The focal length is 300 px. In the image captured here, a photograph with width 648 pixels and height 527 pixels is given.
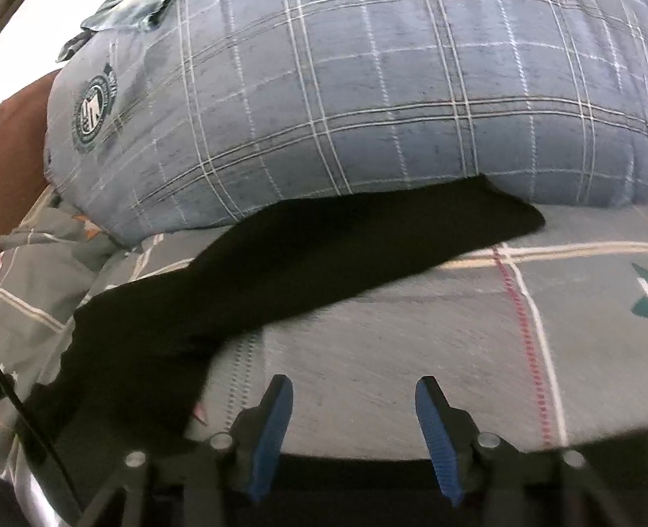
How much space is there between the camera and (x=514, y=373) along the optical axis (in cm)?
14.9

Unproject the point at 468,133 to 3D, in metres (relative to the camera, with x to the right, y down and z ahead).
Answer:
(0.155, -0.151, 0.291)

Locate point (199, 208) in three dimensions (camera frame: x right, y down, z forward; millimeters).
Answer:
(-181, -84, 414)

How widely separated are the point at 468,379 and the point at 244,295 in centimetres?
18.1

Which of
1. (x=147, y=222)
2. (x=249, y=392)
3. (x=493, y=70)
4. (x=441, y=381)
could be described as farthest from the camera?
(x=147, y=222)

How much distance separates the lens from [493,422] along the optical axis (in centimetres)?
13.3

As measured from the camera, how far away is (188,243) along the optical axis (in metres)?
0.395

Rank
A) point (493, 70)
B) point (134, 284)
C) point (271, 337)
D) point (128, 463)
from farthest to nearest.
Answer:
1. point (134, 284)
2. point (493, 70)
3. point (271, 337)
4. point (128, 463)

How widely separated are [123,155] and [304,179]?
310mm

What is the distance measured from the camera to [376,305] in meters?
0.217

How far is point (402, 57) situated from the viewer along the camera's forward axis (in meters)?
0.272

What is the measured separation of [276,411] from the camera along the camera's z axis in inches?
3.81

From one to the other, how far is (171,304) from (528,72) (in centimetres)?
45.1

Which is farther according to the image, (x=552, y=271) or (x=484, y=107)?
(x=484, y=107)

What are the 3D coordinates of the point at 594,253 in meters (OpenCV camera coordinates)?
(0.243, -0.019, 0.196)

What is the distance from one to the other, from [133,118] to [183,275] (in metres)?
0.291

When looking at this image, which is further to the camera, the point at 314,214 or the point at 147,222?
the point at 147,222

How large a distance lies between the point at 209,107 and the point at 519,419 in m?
0.443

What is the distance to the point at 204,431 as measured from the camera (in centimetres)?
17.5

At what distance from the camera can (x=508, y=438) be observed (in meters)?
0.123

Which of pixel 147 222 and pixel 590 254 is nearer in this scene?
pixel 590 254

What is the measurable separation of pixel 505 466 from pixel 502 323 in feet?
0.474

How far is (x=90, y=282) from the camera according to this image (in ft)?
1.359
